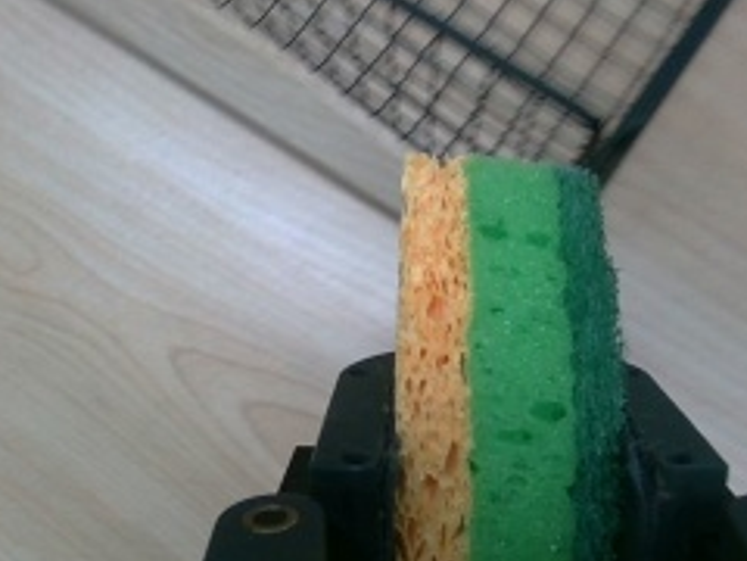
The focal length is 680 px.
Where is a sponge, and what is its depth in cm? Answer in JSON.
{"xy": [508, 338], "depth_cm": 7.9}
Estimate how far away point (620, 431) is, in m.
0.081
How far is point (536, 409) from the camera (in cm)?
7.7
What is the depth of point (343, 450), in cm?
7.7
